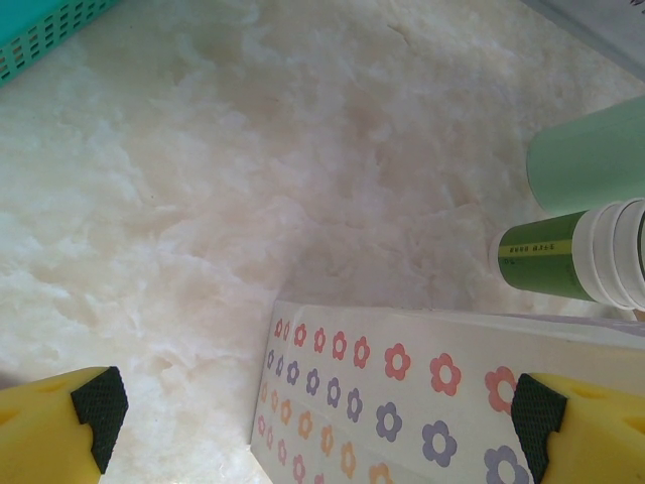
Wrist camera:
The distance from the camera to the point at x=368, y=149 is 13.9 in.
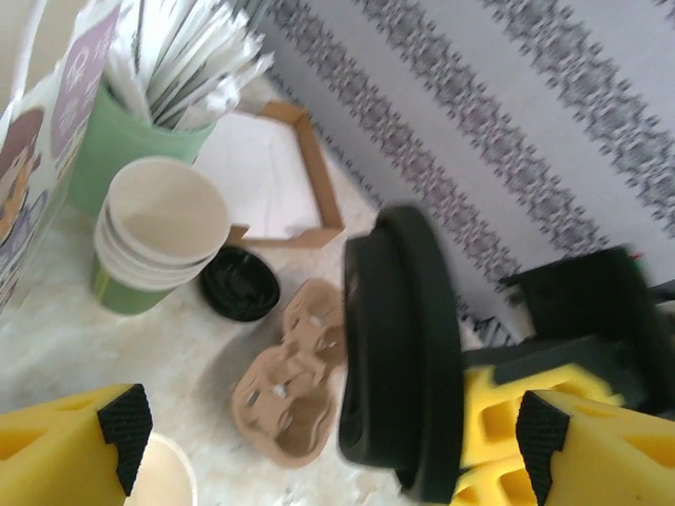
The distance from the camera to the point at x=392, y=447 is 4.2 in.
